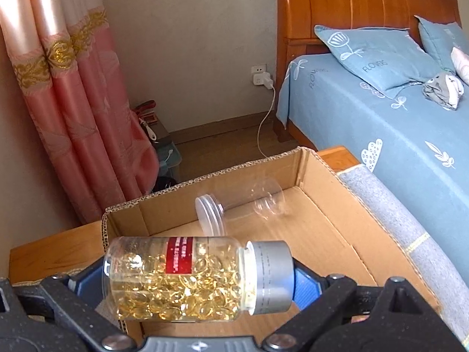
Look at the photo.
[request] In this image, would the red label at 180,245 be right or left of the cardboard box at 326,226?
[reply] left
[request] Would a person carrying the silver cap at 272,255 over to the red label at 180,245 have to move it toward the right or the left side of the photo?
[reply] left
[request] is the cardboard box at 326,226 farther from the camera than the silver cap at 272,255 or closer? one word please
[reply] farther
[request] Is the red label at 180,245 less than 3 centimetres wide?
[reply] yes
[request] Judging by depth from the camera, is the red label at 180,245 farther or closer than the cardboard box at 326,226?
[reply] closer
